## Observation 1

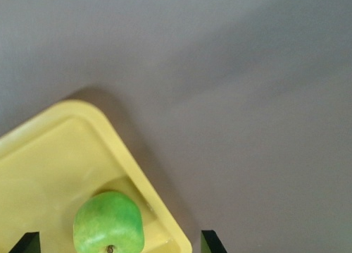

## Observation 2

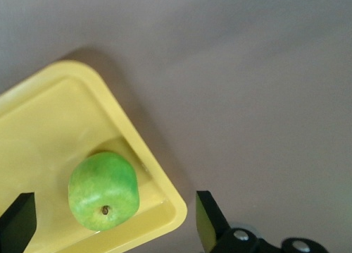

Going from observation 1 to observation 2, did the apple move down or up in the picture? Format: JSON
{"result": "up"}
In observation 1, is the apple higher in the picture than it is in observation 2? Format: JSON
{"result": "no"}
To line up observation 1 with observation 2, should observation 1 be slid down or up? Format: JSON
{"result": "up"}
